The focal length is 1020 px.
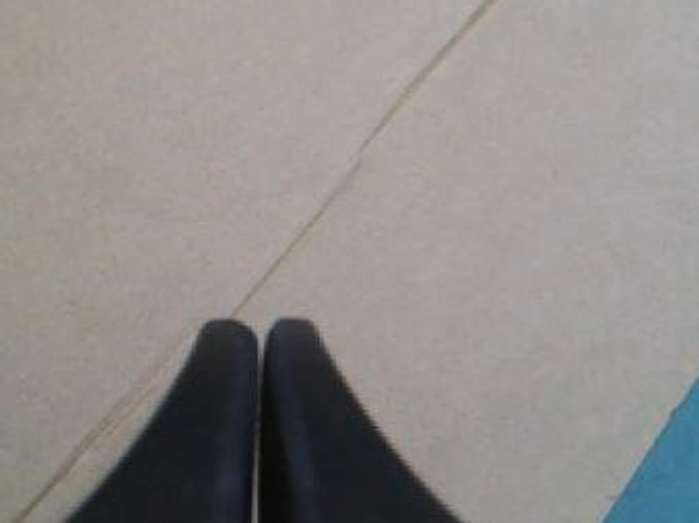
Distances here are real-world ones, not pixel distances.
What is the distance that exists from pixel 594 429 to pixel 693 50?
11.6cm

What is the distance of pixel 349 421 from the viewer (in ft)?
0.320

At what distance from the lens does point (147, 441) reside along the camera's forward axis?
0.092 meters

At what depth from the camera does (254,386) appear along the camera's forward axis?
0.104 m

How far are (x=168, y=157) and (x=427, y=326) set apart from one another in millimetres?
83

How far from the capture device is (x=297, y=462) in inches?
3.55

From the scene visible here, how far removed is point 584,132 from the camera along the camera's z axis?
0.947 feet

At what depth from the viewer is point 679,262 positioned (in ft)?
0.910

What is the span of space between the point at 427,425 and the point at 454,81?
0.098 metres

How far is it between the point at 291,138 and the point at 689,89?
0.372ft

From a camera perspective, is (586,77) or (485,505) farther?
(586,77)

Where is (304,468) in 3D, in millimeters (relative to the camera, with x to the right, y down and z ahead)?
(-4, 17, 89)

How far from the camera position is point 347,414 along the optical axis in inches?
3.89

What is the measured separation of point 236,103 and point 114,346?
7.6 cm

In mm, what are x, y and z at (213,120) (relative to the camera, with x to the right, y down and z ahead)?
(-38, -39, 281)

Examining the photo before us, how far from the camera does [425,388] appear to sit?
0.850ft

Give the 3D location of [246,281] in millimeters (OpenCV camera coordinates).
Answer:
(-27, 5, 265)

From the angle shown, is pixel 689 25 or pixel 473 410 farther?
pixel 689 25

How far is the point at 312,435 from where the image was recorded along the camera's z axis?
0.309ft

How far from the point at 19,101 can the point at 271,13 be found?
7.8cm
